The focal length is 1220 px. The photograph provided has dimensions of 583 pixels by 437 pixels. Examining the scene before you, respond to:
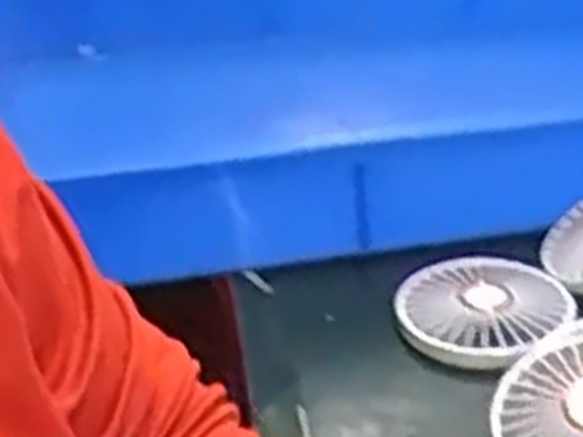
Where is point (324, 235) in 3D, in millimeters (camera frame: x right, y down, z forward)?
(18, 9, 650)

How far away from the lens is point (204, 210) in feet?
2.143

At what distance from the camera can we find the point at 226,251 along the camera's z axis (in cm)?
66.3

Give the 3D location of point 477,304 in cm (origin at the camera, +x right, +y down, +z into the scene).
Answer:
(9.2, 4.2, 59.9)

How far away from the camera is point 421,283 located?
61.4cm

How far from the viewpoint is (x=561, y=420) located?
500mm

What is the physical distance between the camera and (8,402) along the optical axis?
296mm

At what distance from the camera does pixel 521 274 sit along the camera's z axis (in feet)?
2.019

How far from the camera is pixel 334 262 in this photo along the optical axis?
648mm

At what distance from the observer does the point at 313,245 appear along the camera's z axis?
653 millimetres

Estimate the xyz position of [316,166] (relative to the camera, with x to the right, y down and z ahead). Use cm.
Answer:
(1.4, -2.7, 63.7)

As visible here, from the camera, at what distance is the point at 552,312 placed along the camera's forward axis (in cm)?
59.7
